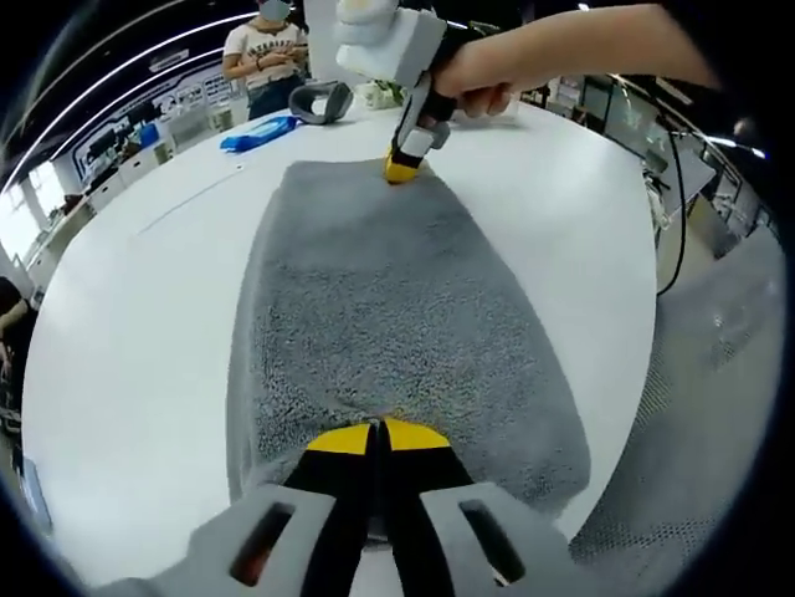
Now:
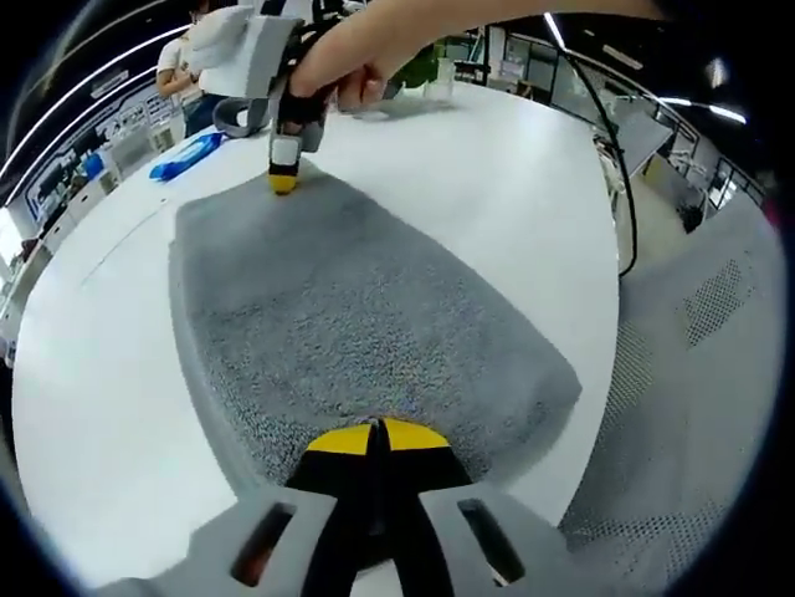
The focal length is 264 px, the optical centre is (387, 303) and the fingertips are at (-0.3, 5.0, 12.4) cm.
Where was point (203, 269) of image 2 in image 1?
[293, 225]
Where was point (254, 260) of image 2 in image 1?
[341, 234]
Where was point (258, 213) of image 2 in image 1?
[361, 194]
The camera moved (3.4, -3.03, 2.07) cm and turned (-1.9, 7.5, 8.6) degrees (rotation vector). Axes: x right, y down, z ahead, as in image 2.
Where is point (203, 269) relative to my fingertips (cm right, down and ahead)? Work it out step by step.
Same point in image 1: (293, 225)
Lens distortion: noticeable, but triangulation still works here
Without the rotation = (293, 225) rotated by (1.9, -7.5, -8.6) degrees = (238, 229)
Parallax in y = 229 − 269 = -40 px
Pixels from centre = 229 − 303 = -74 px
Depth = (focal length × move down − pixels from centre × move ahead) ÷ parallax = (264 × (-3.03) − (-74) × 2.07) ÷ (-40) = (-799.92 − (-153.18)) ÷ (-40) = -646.74 ÷ (-40) = 16.2 cm
Right of the camera ≈ -13.9 cm
Down from the camera ≈ -2.5 cm
From the fingertips = (right, down, depth) − fingertips = (-13.9, -2.5, 16.2) − (-0.3, 5.0, 12.4) = (-13.6, -7.5, 3.8) cm
Would closing now pinch that exact spot? no
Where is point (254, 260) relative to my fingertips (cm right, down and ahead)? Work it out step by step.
Same point in image 1: (341, 234)
Lens distortion: too large to triangulate
Depth ≈ 17.3 cm
Right of the camera ≈ -9.7 cm
Down from the camera ≈ -3.1 cm
From the fingertips = (right, down, depth) − fingertips = (-9.7, -3.1, 17.3) − (-0.3, 5.0, 12.4) = (-9.4, -8.1, 4.9) cm
Would closing now pinch that exact spot? no
